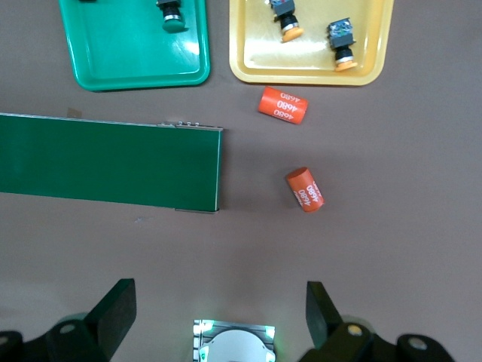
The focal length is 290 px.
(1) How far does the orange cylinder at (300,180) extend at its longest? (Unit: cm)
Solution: 8.6
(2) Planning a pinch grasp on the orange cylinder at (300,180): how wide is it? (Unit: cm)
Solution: 4.4
